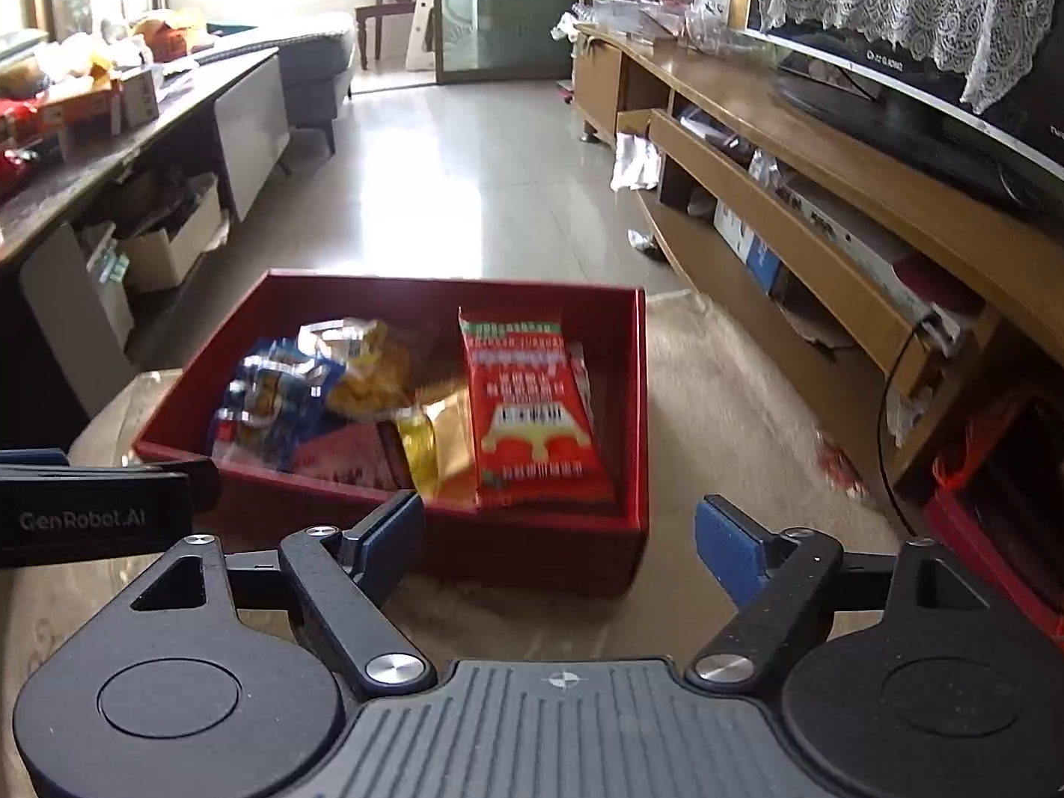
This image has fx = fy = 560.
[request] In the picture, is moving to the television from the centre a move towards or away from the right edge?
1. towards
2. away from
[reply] 1
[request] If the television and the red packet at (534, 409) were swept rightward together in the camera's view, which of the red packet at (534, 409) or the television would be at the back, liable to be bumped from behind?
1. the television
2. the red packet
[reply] 2
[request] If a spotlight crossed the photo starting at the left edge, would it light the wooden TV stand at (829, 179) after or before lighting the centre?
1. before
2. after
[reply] 2
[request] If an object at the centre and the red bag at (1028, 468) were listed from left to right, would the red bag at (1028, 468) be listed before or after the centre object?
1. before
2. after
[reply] 2
